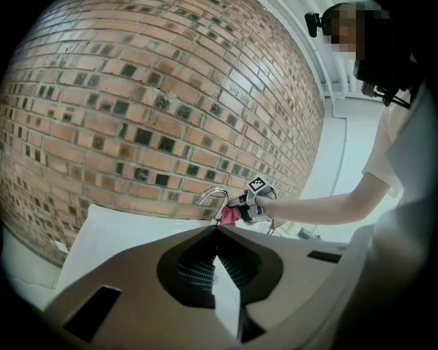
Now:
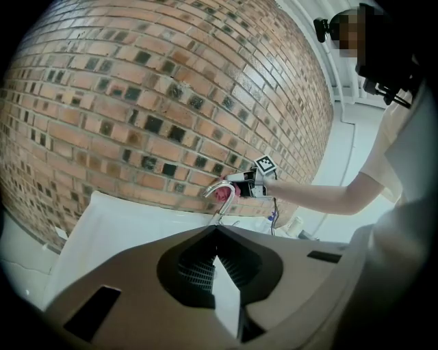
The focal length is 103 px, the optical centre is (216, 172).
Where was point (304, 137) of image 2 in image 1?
[296, 135]
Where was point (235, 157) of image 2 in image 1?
[226, 162]
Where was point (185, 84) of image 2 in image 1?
[171, 94]
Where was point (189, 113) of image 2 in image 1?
[178, 123]
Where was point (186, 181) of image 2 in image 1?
[180, 189]
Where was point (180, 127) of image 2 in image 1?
[169, 137]
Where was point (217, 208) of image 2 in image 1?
[213, 214]
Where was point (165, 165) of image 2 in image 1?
[157, 175]
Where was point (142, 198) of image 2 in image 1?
[138, 209]
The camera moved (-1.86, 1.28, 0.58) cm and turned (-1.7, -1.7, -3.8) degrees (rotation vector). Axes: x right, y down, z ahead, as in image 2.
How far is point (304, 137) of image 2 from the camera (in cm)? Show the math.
Match in image 1: (296, 135)
Lens distortion: too large to triangulate
Depth by eye ≈ 63.6 cm
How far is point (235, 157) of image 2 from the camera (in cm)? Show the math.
Match in image 1: (226, 162)
Lens distortion: small
Without the rotation = (226, 162) rotated by (1.7, 1.7, 3.8) degrees = (230, 160)
Shift in x = 230 - 235 = -5 px, too small to triangulate
Depth by eye ≈ 43.6 cm
